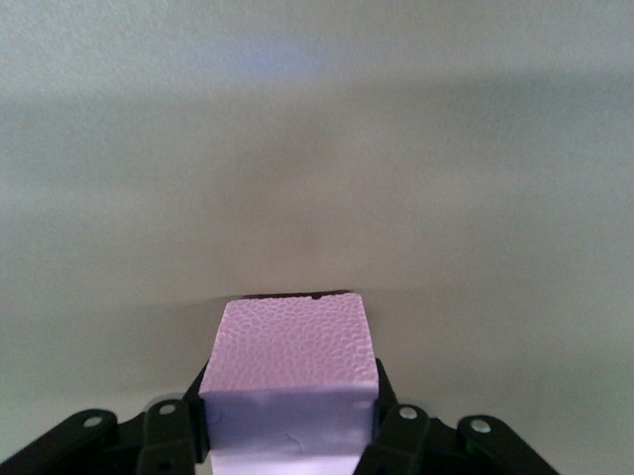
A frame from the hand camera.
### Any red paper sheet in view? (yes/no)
No.

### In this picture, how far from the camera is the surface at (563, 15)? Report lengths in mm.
126 mm.

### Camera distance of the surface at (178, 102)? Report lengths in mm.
136 mm.

